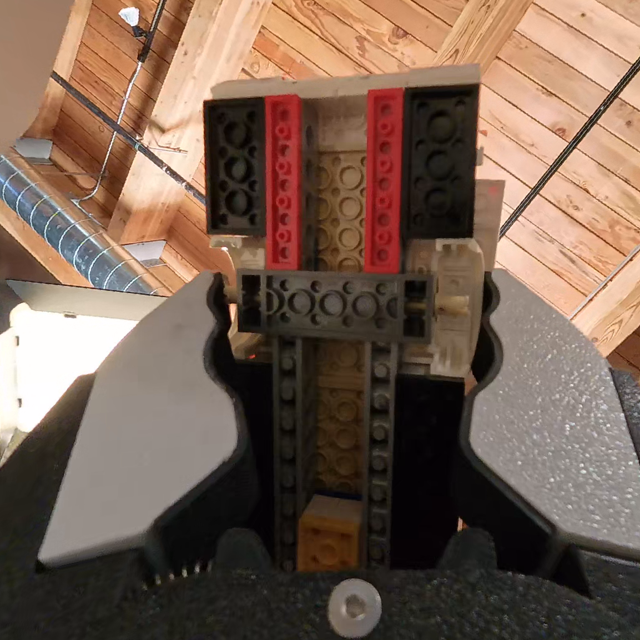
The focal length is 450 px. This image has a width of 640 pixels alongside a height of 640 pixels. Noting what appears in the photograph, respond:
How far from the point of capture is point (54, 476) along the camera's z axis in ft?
0.239

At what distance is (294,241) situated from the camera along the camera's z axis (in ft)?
0.349

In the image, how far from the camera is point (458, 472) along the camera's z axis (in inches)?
2.96

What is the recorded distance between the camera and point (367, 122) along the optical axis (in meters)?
0.099

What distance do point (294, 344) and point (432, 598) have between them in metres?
0.074

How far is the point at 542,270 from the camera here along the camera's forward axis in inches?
85.97

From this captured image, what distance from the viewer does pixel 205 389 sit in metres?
0.086

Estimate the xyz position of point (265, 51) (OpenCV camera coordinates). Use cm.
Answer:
(-30.3, -157.8, 259.2)

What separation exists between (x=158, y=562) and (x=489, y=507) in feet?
0.161

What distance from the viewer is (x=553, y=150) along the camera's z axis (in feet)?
6.672

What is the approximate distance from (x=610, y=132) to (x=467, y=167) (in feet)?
7.828

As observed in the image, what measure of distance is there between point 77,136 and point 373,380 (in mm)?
4001

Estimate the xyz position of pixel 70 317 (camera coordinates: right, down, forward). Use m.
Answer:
(-0.341, -0.007, 0.657)

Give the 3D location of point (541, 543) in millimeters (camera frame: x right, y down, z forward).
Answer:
(32, 31, 62)

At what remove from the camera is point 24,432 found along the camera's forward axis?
719 mm

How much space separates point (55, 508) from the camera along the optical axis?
68 millimetres

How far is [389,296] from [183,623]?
7.2 centimetres
